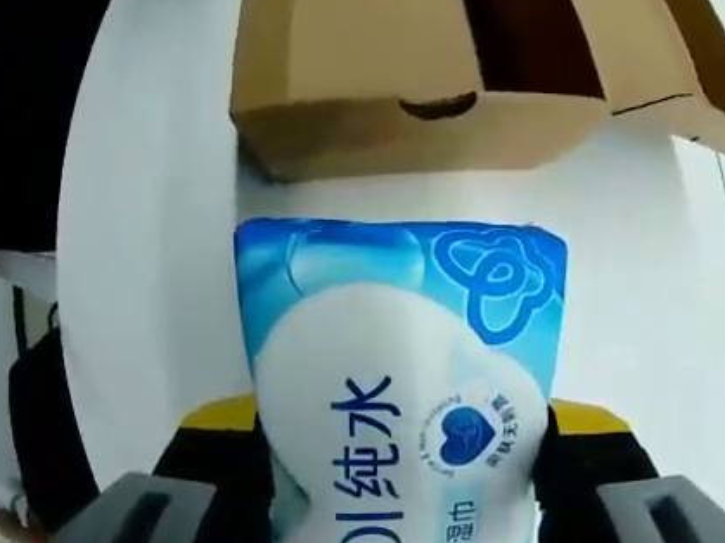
Point to the white table. (x=675, y=317)
is there an open cardboard shoe box here yes
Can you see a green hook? no
